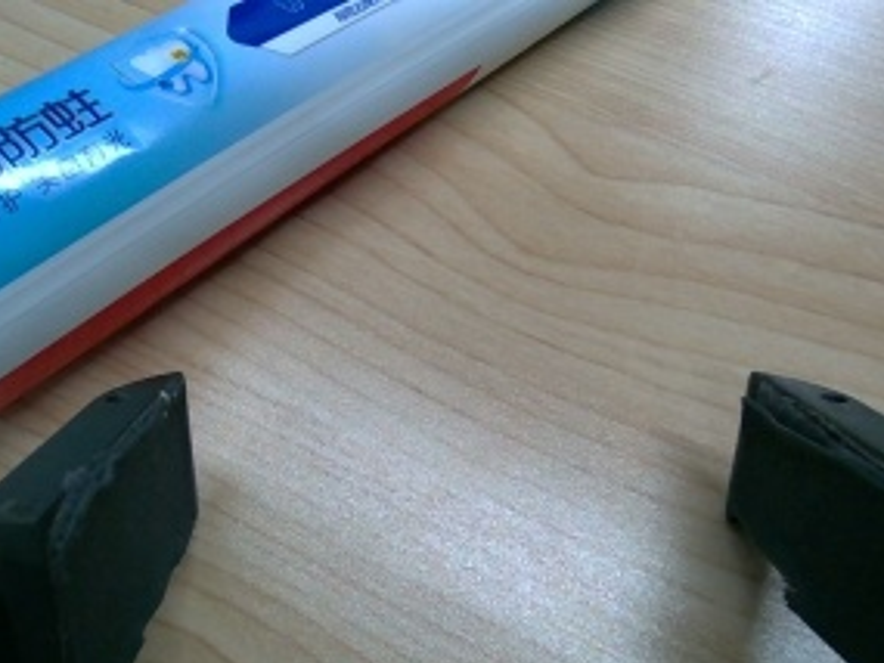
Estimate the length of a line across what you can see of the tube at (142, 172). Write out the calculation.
Real size ≈ 3.7 cm
Edge pixels: (85, 55), (194, 277)
Size in pixels = sqrt((194 - 85)^2 + (277 - 55)^2) = 247 px
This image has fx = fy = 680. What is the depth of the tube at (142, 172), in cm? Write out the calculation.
Distance from the camera = focal length * real size / size in pixels = 680 * 3.7 / 247 = 10.2 cm
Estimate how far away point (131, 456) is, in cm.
7.2
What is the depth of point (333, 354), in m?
0.117
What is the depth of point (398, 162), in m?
0.138
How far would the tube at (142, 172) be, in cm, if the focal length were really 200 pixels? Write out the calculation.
Distance from the camera = focal length * real size / size in pixels = 200 * 3.7 / 247 = 3.0 cm
